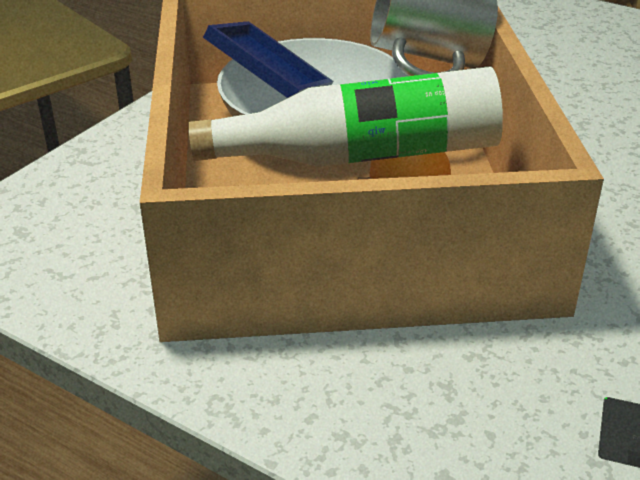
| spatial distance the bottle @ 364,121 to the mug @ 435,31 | 15.3 centimetres |
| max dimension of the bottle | 23.1 centimetres |
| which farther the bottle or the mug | The mug |
